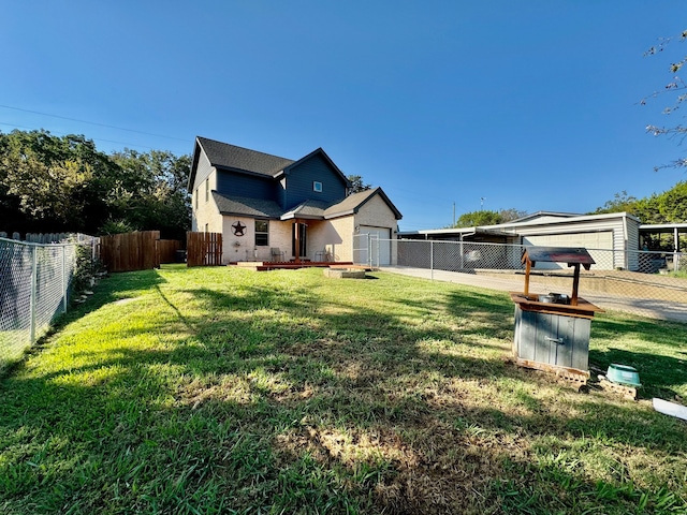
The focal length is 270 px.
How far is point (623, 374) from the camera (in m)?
2.793
